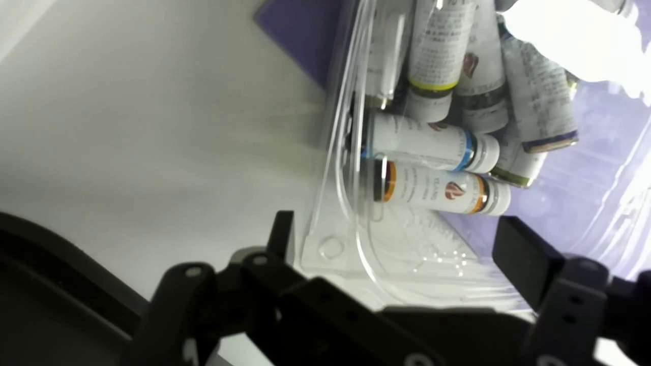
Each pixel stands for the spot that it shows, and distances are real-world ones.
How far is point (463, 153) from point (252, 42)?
11.7 cm

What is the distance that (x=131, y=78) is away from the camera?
176 millimetres

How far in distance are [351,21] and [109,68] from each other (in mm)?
114

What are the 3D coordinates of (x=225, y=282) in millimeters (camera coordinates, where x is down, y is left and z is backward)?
(29, 31, -112)

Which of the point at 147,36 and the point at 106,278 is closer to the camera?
the point at 147,36

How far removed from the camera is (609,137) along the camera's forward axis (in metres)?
0.236

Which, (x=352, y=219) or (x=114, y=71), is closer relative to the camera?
(x=114, y=71)

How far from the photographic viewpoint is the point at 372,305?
0.816 ft

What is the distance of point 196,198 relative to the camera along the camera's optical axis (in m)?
0.201

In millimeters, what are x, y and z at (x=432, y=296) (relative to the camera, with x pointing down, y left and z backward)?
(75, -71, -253)

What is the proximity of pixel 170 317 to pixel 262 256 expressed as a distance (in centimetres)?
3.4

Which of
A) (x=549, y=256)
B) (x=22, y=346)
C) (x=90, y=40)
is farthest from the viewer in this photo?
(x=22, y=346)

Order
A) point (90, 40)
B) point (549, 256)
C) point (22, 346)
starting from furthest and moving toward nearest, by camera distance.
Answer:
1. point (22, 346)
2. point (90, 40)
3. point (549, 256)

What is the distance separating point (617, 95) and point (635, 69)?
16 mm

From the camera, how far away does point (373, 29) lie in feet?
0.535

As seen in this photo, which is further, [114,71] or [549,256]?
[114,71]

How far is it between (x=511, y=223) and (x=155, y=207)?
17.2 centimetres

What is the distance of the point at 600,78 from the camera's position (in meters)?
0.204

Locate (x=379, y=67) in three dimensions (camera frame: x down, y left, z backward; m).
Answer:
(-0.053, -0.023, -0.168)

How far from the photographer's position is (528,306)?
0.890 ft

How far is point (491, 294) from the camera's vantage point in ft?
0.860

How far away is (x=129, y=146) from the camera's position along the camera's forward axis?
18.6 cm

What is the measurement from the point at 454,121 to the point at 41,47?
0.639 ft
